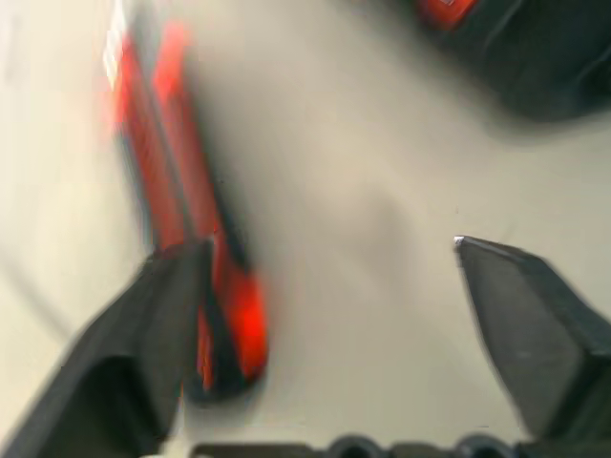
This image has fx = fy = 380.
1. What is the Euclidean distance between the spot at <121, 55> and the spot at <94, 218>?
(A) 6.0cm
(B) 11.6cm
A
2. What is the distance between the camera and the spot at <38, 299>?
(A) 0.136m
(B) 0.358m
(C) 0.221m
A
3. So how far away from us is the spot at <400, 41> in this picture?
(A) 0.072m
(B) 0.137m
B
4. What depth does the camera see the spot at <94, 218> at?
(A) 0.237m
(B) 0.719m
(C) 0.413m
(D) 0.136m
D
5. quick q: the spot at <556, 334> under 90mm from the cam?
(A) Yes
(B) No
A
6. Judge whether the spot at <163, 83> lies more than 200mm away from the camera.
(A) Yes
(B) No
B
